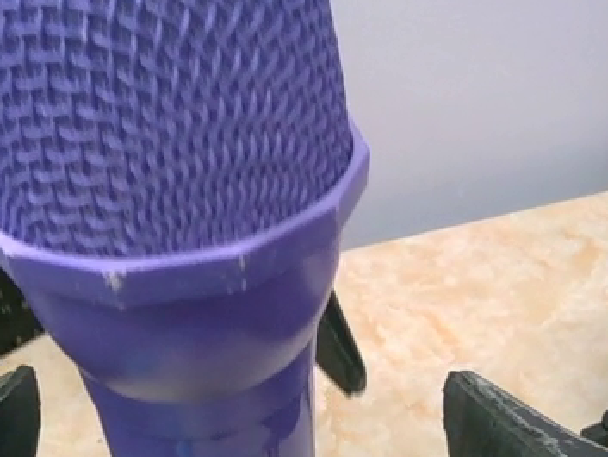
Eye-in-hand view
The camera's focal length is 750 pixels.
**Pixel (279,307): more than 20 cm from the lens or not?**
No

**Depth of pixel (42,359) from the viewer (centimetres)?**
~60.4 cm

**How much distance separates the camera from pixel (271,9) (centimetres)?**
~7.7 cm

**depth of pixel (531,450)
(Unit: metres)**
~0.105 m

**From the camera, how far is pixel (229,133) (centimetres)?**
~7.8 cm

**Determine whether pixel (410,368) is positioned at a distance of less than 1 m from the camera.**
Yes

